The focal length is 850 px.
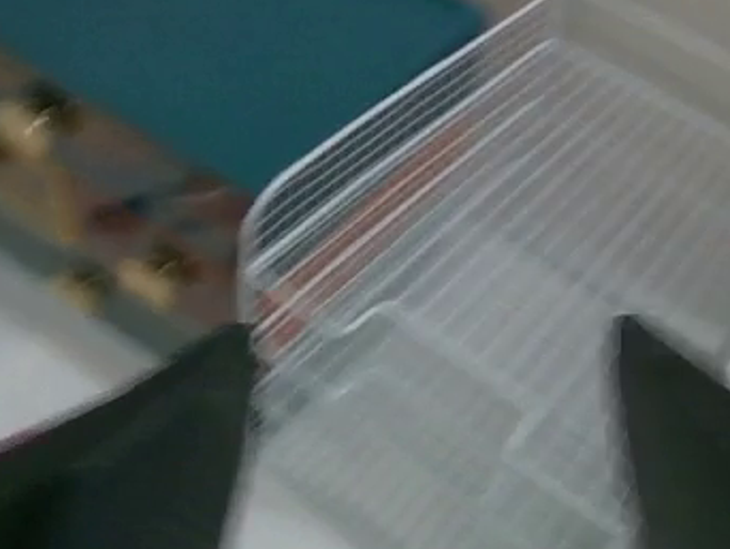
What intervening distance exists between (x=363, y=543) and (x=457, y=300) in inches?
8.10

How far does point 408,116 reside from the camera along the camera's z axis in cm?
48.6

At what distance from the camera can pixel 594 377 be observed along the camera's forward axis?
625mm

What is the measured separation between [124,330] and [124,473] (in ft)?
1.788

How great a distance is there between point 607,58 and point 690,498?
1.720 feet

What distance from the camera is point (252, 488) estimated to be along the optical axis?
565 mm

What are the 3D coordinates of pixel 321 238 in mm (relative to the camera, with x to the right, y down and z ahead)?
(-23, -20, 472)

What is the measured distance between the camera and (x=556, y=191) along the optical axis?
26.59 inches

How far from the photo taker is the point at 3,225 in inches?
24.95

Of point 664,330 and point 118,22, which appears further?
point 664,330

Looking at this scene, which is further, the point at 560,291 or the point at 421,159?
the point at 560,291

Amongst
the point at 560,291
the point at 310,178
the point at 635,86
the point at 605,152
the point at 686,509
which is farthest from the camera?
the point at 560,291

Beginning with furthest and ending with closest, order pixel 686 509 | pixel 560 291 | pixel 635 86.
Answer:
pixel 560 291 > pixel 635 86 > pixel 686 509

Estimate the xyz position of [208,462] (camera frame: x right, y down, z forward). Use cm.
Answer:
(-2.3, 2.7, 12.9)

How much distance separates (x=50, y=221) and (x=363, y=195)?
22.7 centimetres

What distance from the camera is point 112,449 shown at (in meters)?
0.096

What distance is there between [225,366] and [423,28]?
1.344ft

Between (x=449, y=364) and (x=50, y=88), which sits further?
(x=449, y=364)

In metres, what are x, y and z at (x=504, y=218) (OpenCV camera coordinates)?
(0.121, -0.048, 0.721)

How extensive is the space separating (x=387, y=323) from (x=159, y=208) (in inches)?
8.62

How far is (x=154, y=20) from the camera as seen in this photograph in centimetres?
49.6

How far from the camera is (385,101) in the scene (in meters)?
0.453

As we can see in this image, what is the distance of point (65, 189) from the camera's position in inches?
21.07
